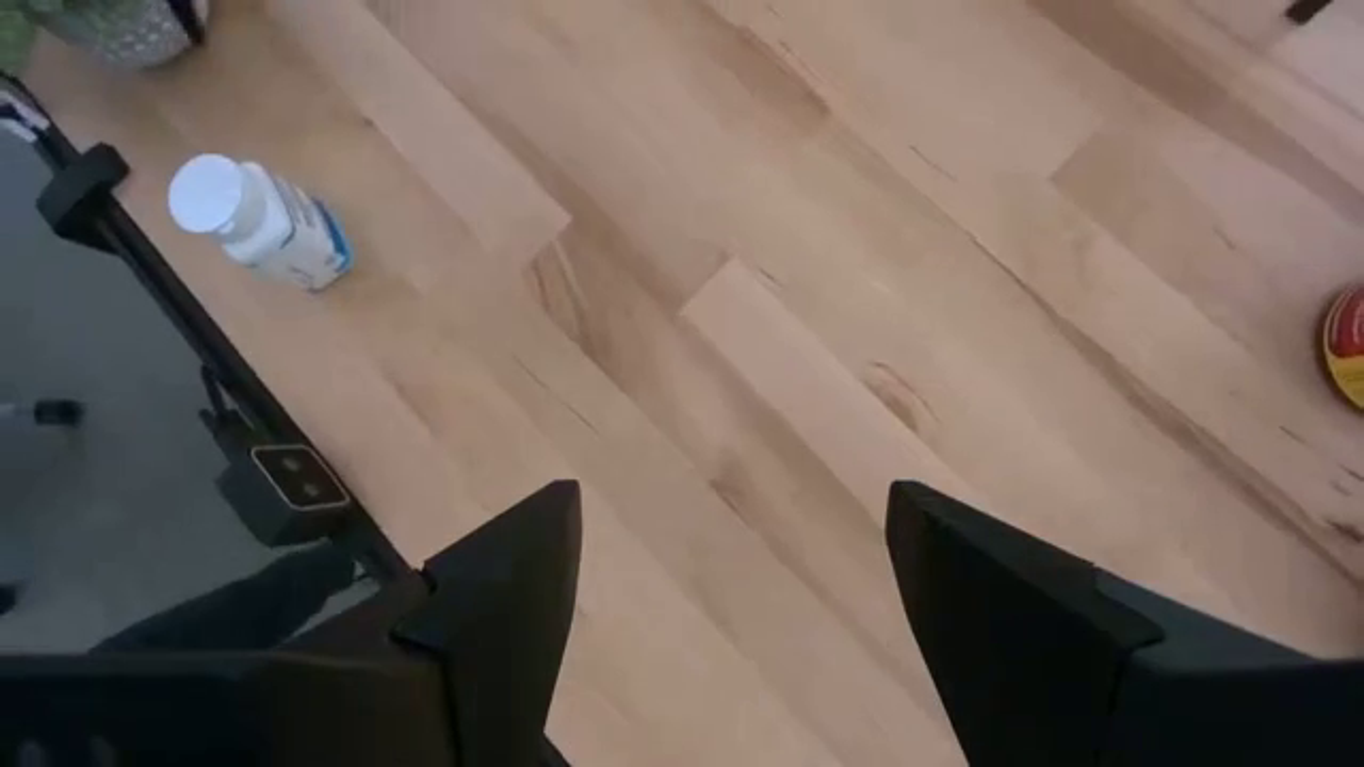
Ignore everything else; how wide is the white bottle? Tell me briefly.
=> Close to 0.047 m.
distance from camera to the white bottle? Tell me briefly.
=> Somewhere near 0.324 m.
